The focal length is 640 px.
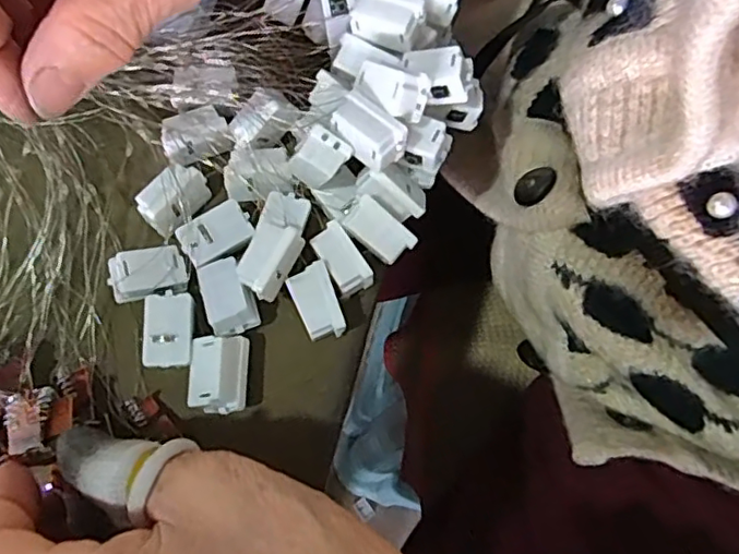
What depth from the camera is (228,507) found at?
16.6 cm

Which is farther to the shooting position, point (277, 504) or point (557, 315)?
point (557, 315)

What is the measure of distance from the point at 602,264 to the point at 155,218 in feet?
0.603

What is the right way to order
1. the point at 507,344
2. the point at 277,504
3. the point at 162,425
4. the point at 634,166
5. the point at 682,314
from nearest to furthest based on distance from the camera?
the point at 277,504 → the point at 634,166 → the point at 162,425 → the point at 682,314 → the point at 507,344

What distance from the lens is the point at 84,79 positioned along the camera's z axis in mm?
178

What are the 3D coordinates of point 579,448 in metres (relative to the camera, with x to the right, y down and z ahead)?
(0.092, 0.076, 0.288)

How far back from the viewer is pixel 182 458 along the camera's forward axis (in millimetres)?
182

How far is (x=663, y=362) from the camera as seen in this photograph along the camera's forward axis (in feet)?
0.866

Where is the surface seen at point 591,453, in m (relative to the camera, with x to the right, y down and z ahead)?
(0.096, 0.077, 0.285)

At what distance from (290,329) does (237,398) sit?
35 mm

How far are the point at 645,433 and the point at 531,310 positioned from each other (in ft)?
0.241

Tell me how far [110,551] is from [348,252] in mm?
126

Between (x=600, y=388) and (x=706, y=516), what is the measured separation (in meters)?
0.064

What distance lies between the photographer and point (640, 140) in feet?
0.656

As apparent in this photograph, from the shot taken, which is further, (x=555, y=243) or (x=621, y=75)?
(x=555, y=243)

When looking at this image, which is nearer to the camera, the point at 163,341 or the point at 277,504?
the point at 277,504

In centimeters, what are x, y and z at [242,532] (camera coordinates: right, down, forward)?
(-3.2, 6.4, 16.0)

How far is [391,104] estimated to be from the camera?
221 mm

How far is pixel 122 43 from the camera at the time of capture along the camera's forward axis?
17.3 cm

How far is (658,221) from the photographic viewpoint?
21.1 centimetres

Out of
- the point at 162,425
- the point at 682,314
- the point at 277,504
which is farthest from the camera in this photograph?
the point at 682,314

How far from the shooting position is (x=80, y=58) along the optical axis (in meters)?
0.173

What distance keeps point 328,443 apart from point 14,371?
4.49 inches
